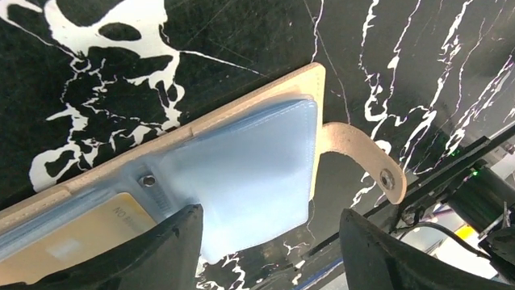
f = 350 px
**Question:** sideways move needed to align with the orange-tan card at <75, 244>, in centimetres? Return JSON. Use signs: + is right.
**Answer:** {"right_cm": -6.7}

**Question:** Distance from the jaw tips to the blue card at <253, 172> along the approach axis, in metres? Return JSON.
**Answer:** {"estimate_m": 0.012}

